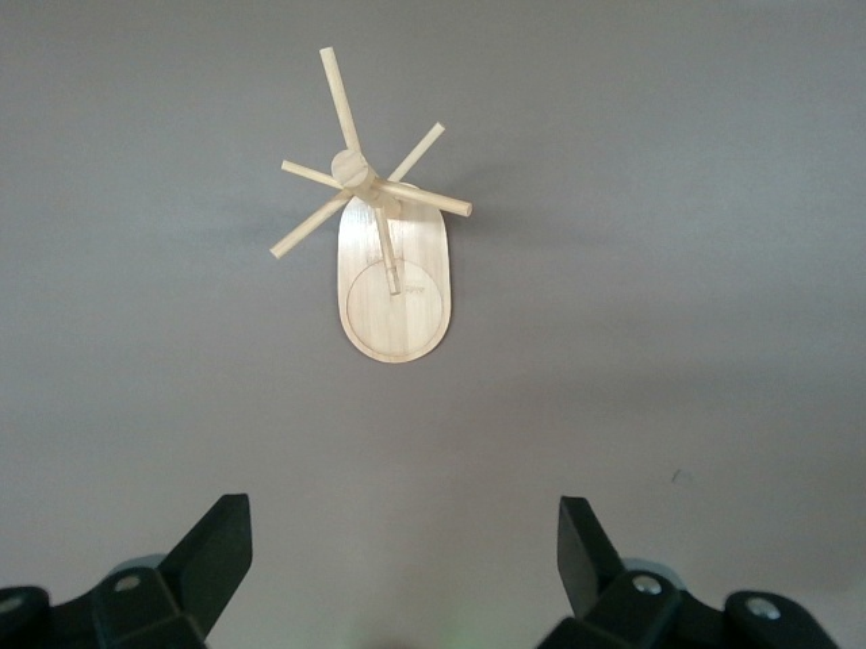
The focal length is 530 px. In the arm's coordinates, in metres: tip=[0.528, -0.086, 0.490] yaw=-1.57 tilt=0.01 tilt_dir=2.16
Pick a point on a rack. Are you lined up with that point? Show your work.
Rack: pixel (391, 277)
Going straight down, the gripper lands at: (433, 343)
Offset right in the picture: about -0.032 m
Offset up in the picture: about 0.081 m
Picture right, in the arm's axes = (cos(yaw), sin(yaw)) = (cos(-1.57), sin(-1.57)) = (0.001, -1.000)
Picture up, in the arm's axes = (-sin(yaw), cos(yaw)) = (1.000, 0.001)
Move = offset right * picture right + offset up * picture up = -0.032 * (0.001, -1.000) + 0.081 * (1.000, 0.001) = (0.081, 0.032) m
Goal = tip + move = (0.528, -0.086) + (0.081, 0.032) = (0.609, -0.054) m
Distance to move = sqrt(0.081^2 + 0.032^2) = 0.087 m
Lined up (within 0.02 m)? 0.087 >= 0.02, so no
